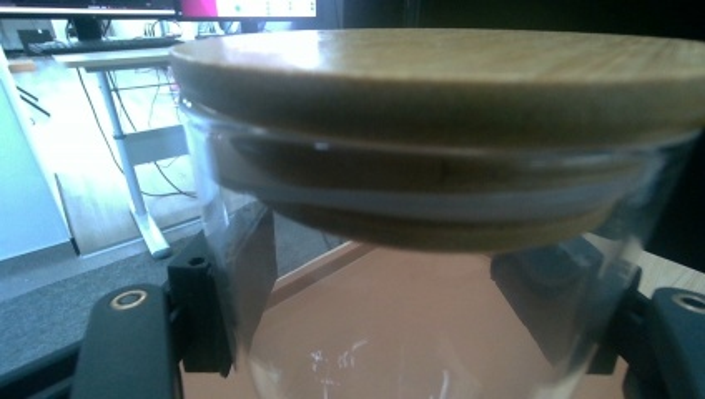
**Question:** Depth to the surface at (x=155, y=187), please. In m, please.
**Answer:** 1.859 metres

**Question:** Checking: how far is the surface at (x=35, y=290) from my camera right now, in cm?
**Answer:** 127.2 centimetres

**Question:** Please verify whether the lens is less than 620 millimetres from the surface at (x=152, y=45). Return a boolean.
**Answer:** false

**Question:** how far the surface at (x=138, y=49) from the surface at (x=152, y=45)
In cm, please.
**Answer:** 5.3 centimetres

